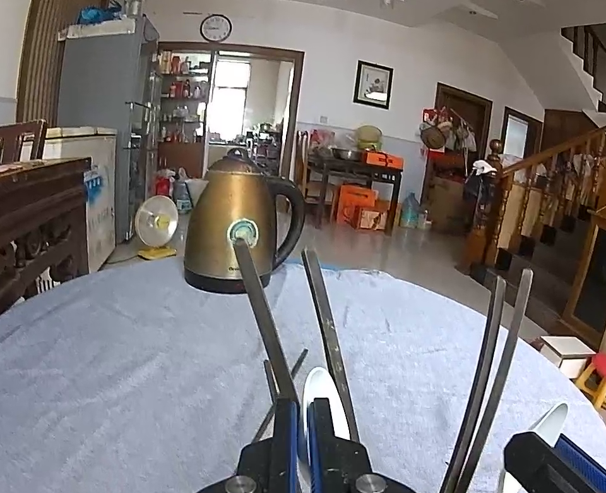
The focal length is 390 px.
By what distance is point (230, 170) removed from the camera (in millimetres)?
620

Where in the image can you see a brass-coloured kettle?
(239, 230)

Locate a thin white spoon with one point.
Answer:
[316, 387]

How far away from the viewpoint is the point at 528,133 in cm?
514.3

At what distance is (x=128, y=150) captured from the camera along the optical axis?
262.9cm

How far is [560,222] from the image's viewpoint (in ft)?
10.253

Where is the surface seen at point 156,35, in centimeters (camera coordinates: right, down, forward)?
(-127.6, -196.0, 296.4)

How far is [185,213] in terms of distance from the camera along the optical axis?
3978 mm

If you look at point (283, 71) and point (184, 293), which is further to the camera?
point (283, 71)

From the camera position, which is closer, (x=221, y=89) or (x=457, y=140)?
(x=221, y=89)

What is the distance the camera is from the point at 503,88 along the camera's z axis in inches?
190.18

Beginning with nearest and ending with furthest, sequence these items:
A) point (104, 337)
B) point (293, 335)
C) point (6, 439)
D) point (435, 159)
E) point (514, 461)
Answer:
point (514, 461) < point (6, 439) < point (104, 337) < point (293, 335) < point (435, 159)

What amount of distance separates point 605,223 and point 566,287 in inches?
27.89

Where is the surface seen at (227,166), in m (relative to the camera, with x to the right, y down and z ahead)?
(-0.122, -0.134, 0.624)

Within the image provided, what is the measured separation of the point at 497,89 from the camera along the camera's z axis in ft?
15.831

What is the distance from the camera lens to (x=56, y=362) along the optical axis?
14.67 inches

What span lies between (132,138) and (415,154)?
3543mm

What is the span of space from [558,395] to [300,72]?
15.114 feet

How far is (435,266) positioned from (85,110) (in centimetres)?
316.6
